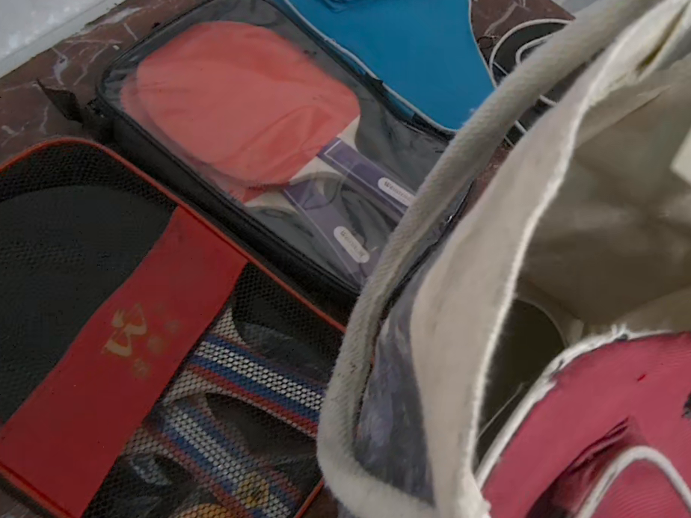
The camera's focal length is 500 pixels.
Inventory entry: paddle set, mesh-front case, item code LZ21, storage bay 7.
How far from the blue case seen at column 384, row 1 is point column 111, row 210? ~0.302 m
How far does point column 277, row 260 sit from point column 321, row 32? ~0.221 m
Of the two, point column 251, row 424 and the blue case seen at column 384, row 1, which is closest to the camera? point column 251, row 424
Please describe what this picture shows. The picture shows table tennis paddles in zippered cases on a dark, veined surface, with a blue item behind them and an off-white fabric bag holding a worn pinkish-red item in the foreground.
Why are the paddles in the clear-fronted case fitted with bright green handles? The handles of those paddles are purple, not green.
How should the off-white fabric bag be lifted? It should be lifted gently by its thick rope-like handle and kept upright so that its contents do not fall out.
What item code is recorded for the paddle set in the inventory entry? The recorded item code is LZ21.
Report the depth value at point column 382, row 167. ~0.426 m
